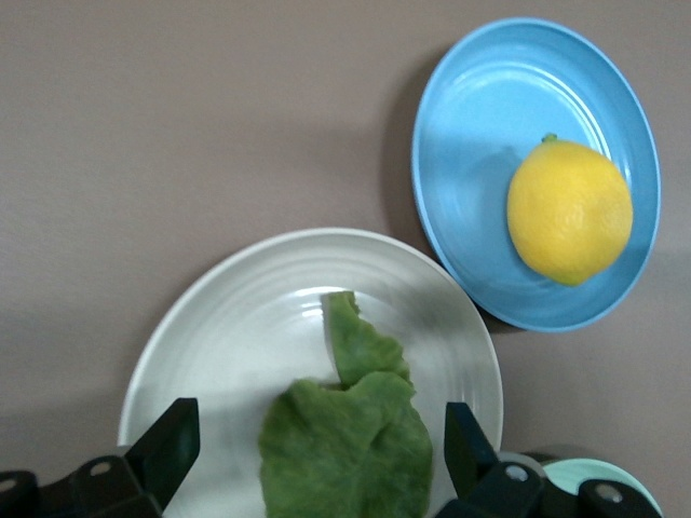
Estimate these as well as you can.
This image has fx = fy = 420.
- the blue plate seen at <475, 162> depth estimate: 26.7 centimetres
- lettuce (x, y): <346, 436>
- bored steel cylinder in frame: NO
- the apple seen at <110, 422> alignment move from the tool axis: not in this picture
